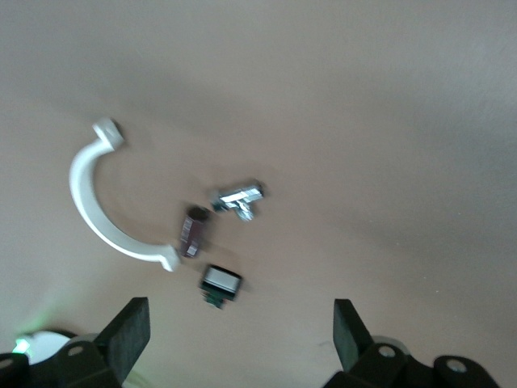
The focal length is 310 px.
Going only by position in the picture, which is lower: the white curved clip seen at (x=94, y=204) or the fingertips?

The fingertips.

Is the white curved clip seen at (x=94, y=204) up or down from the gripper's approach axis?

Up.

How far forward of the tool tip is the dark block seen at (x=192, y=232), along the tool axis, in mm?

210mm.

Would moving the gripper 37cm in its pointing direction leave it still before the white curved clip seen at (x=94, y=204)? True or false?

False.

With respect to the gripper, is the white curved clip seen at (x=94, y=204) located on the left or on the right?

Left.

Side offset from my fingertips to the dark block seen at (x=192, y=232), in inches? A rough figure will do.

Left by 3in.

